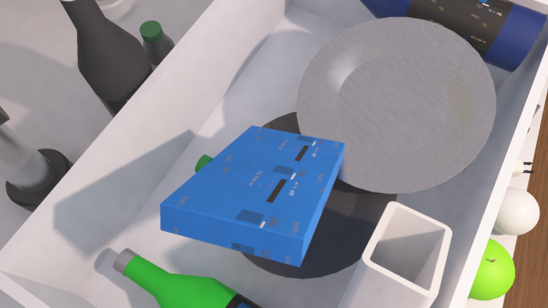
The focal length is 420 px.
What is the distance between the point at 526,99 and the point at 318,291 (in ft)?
1.095

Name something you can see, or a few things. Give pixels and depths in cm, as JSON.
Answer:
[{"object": "bin", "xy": [404, 256], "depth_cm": 42.4}, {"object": "ball", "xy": [517, 212], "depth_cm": 51.6}, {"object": "plate", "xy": [399, 103], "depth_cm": 50.1}, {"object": "box", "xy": [258, 195], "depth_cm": 34.5}]

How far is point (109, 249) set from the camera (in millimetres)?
564

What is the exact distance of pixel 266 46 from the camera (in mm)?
718

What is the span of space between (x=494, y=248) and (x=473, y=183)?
0.079 meters

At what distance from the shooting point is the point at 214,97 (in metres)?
0.641

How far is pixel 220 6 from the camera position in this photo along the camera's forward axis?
0.540 m

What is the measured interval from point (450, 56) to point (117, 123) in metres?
0.393

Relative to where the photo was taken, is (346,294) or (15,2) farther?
(15,2)

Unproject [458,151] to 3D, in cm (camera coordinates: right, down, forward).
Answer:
(20.3, -0.3, 46.0)

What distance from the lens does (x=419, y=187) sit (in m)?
0.455

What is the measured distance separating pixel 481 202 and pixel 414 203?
0.152 m

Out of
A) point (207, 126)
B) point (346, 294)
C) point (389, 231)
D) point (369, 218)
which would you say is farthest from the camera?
point (207, 126)

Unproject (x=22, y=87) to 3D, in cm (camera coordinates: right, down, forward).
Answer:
(-42.2, -11.2, 69.9)

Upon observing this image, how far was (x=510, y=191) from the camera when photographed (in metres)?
0.532

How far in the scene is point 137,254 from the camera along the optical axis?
20.51 inches

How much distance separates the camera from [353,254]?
0.455m
